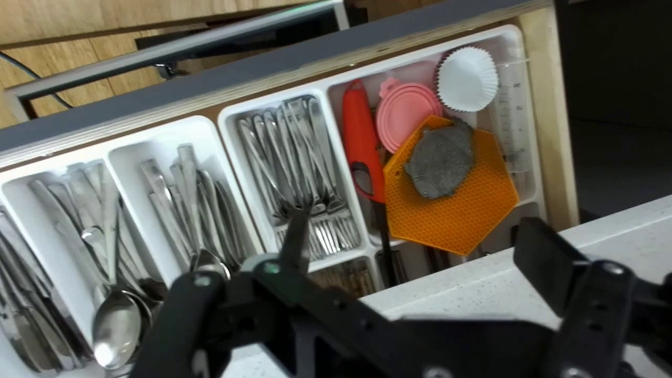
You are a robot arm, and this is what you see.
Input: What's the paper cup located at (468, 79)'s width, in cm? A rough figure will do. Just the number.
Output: 7
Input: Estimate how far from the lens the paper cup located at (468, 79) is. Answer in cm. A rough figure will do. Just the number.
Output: 45
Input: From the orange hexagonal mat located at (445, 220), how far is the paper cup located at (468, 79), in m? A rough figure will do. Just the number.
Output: 0.18
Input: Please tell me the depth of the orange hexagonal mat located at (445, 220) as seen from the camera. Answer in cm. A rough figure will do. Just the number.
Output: 49
